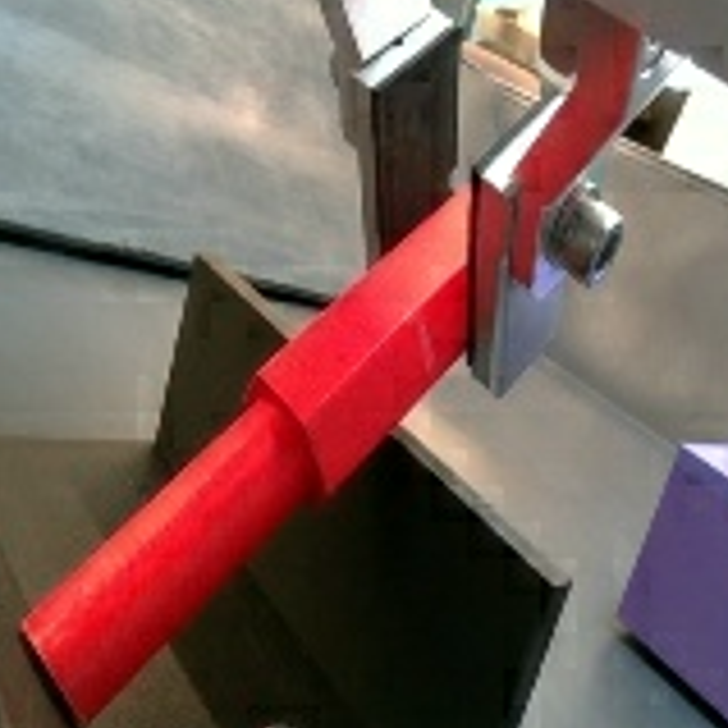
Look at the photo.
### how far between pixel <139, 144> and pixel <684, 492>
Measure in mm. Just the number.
276

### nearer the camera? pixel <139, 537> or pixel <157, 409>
pixel <139, 537>

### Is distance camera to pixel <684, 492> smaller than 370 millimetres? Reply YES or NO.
YES

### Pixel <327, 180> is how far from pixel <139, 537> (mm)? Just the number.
360

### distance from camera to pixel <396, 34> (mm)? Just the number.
134

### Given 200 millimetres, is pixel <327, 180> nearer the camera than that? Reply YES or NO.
NO

